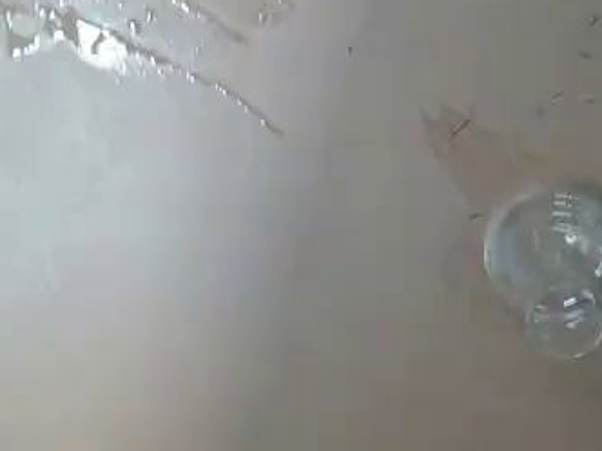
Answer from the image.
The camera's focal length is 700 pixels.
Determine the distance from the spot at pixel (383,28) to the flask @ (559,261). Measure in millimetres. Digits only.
184
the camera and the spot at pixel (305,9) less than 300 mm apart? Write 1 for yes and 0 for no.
0
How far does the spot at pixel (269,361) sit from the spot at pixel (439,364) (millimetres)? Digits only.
123
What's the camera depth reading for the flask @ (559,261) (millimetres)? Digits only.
433
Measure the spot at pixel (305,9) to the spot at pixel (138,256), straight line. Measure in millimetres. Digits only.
210
